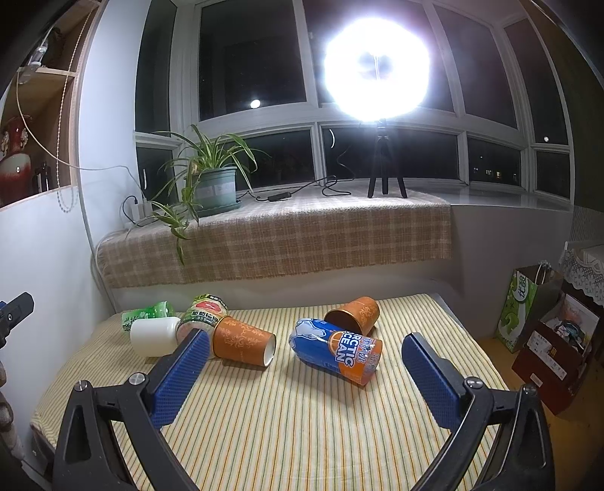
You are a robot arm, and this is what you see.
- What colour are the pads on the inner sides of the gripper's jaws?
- The pads on the gripper's jaws are blue.
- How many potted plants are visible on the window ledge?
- There is one potted plant on the window ledge.
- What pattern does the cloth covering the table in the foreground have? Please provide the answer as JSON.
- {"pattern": "striped"}
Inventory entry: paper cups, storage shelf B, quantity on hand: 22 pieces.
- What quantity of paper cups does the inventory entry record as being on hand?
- 22 pieces.
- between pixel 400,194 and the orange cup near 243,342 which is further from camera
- pixel 400,194
